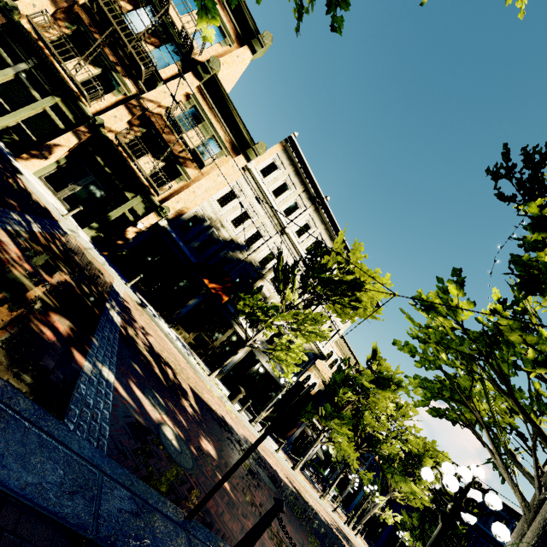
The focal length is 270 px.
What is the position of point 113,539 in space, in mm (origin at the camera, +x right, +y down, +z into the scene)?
(-1229, 2042, 2098)

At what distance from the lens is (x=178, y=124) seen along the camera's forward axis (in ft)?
51.7

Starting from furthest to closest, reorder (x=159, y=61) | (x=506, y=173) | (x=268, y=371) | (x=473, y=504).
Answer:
(x=268, y=371), (x=159, y=61), (x=506, y=173), (x=473, y=504)

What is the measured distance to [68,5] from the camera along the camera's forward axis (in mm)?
12758

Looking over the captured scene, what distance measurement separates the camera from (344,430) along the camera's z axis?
18375 mm

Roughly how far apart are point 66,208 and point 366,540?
43.4 m

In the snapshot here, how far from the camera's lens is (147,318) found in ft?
41.8

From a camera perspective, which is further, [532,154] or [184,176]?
[184,176]

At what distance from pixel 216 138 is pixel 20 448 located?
17.4m

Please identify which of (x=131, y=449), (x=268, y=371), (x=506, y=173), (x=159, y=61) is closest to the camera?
(x=131, y=449)

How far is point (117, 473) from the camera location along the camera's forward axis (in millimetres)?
2686

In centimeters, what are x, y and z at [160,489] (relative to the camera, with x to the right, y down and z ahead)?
(-142, 271, 344)

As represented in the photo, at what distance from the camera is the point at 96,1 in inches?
496

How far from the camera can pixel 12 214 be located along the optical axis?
6.54 m

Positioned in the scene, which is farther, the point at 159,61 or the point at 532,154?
the point at 159,61

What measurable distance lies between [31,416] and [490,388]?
11.3 meters

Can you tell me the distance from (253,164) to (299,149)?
3612 millimetres

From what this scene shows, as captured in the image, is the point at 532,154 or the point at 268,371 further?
the point at 268,371

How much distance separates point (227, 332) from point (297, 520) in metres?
11.6

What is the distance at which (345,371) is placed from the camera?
19312 mm

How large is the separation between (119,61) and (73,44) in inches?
77.0

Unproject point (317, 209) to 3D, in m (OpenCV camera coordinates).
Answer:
(3.40, -4.93, 21.16)

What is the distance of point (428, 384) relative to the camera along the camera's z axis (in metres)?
8.43
